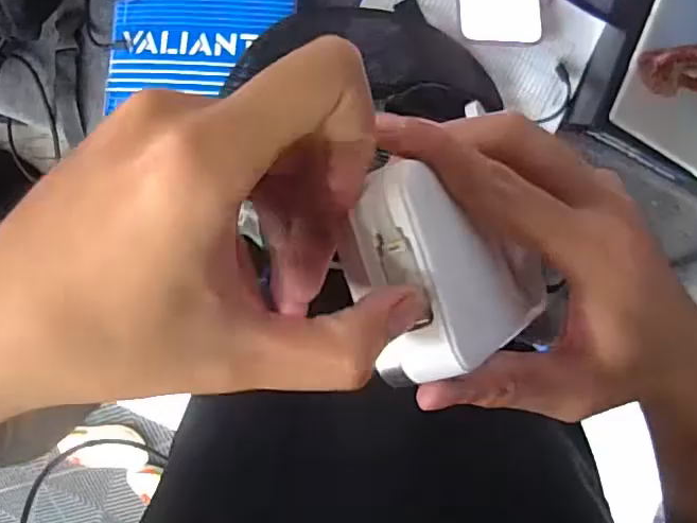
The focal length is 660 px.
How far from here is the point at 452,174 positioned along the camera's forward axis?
7.94 inches

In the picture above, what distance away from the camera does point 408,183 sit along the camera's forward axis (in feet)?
0.62

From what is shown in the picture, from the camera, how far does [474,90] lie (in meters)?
0.59

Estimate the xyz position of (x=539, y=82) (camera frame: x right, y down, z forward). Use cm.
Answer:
(18.2, -17.0, 58.8)

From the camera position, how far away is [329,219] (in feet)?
0.66

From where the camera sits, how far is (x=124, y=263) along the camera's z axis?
6.07 inches

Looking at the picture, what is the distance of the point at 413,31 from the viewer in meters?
0.58

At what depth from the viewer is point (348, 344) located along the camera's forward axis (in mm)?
168

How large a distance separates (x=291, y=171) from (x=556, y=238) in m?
0.09

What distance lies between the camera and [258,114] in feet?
0.51

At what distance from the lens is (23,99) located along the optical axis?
0.62 meters

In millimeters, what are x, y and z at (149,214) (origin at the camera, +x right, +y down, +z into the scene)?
(-47, -12, 151)

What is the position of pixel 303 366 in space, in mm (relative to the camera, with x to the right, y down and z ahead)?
(-11, 27, 167)
